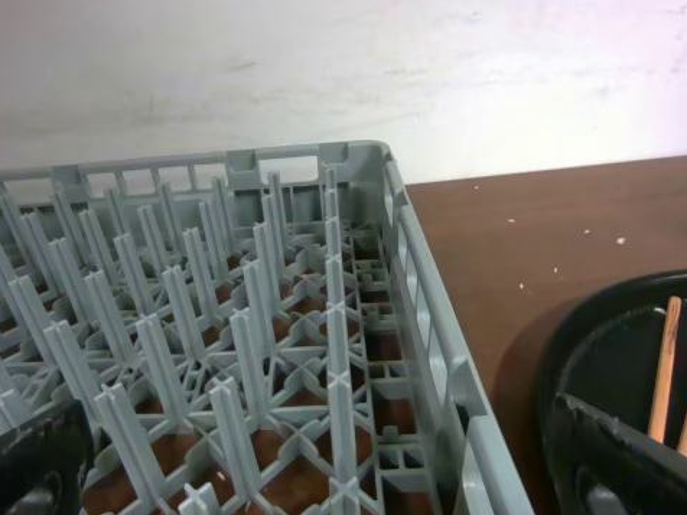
measured depth of pixel x=367, y=20 (centimeters) = 53.2
pixel x=539, y=387 depth value (centimeters) = 30.4
depth order pixel x=588, y=455 vs pixel x=668, y=199 - farther = pixel x=668, y=199
farther from lens, pixel x=440, y=199 or pixel x=19, y=237 = pixel x=440, y=199
real distance pixel x=19, y=237 to pixel x=440, y=199 (centimeters) = 47.2
